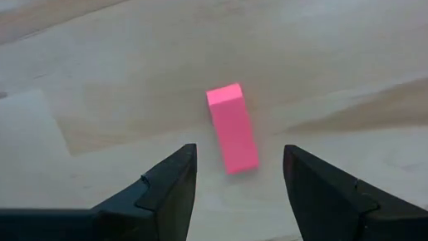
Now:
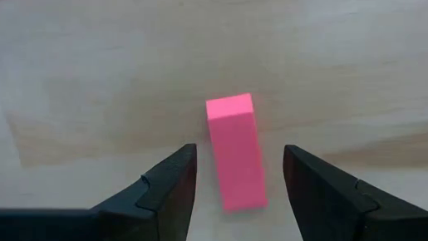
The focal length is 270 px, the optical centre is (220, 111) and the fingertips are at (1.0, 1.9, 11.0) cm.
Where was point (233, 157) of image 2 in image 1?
[231, 131]
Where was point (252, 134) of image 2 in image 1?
[244, 113]
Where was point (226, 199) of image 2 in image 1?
[228, 165]
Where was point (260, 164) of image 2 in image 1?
[252, 134]
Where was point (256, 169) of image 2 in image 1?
[249, 139]
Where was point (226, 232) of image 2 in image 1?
[231, 192]
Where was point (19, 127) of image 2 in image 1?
[66, 124]
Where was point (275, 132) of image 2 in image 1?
[262, 109]
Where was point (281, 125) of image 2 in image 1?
[266, 104]
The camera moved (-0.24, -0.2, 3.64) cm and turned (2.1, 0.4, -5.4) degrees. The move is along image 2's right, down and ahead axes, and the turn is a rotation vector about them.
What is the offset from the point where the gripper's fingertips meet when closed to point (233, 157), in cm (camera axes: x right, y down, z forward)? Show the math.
In image 1: (231, 131)
Lens distortion: small
Without the rotation = (231, 131) rotated by (-2.1, -0.4, 5.4) degrees = (227, 142)
Disparity in y = 142 - 157 = -15 px
Pixels from centre = 142 - 111 = 31 px
Depth = (focal length * move down - pixels from centre * move ahead) / disparity = (270 * (-0.2) - 31 * 3.64) / (-15) = (-54 - 112.84) / (-15) = -166.84 / (-15) = 11.1 cm
Right of the camera = (x - centre x) * depth / focal length = (233 - 220) * 11.1 / 270 = 0.5 cm
Down from the camera = (y - centre y) * depth / focal length = (157 - 111) * 11.1 / 270 = 1.9 cm
From the fingertips = (right, down, depth) - fingertips = (0.5, 1.9, 11.1) - (1.0, 1.9, 11.0) = (-0.5, 0.0, 0.1) cm
Is that point where the fingertips would close? yes
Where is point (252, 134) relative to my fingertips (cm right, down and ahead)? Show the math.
In image 1: (244, 113)
Lens distortion: small, but the point shifts too little to triangulate reliably
Estimated depth: about 11.2 cm
Right of the camera = (x - centre x) * depth / focal length = (252 - 220) * 11.2 / 270 = 1.3 cm
Down from the camera = (y - centre y) * depth / focal length = (134 - 111) * 11.2 / 270 = 1.0 cm
From the fingertips = (right, down, depth) - fingertips = (1.3, 1.0, 11.2) - (1.0, 1.9, 11.0) = (0.3, -0.9, 0.2) cm
Is that point where the fingertips would close? maybe
